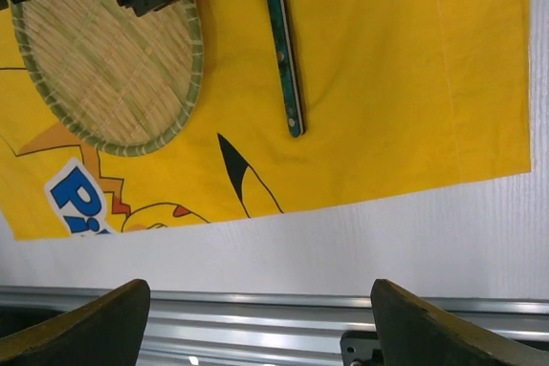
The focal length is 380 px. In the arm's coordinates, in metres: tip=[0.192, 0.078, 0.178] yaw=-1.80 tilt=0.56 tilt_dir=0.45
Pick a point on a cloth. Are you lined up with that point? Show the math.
Cloth: at (414, 85)
Going straight down, the gripper lands at: (341, 173)
Gap right in the image ≈ 0.042 m
Gap up in the image ≈ 0.065 m
Image right, in the arm's axes = (cos(yaw), sin(yaw)) = (cos(-1.80), sin(-1.80)) = (-0.227, -0.974)
Image up, in the arm's axes = (-sin(yaw), cos(yaw)) = (0.974, -0.227)
Move = gap right × image right + gap up × image up = 0.042 × (-0.227, -0.974) + 0.065 × (0.974, -0.227) = (0.054, -0.056) m
Target = tip + move = (0.192, 0.078) + (0.054, -0.056) = (0.246, 0.022) m
Length of the move = √(0.054² + (-0.056)²) = 0.078 m
Lined up (within 0.02 m)? 0.078 ≥ 0.02, so no
